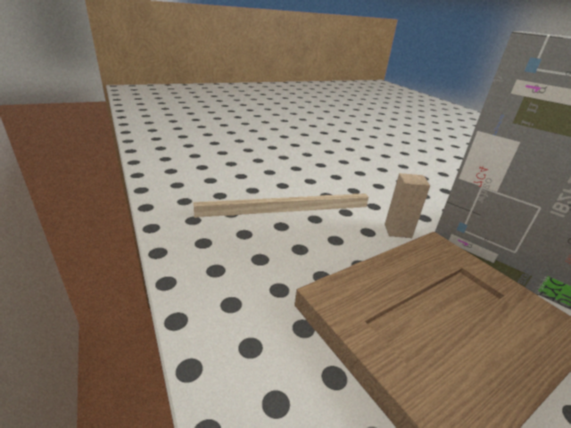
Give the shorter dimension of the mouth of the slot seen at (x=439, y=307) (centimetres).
4.5 cm

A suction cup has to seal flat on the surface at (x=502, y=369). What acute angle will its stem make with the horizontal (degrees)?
90°

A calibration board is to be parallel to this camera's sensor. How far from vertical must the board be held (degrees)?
32°

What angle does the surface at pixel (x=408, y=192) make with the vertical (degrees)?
0°

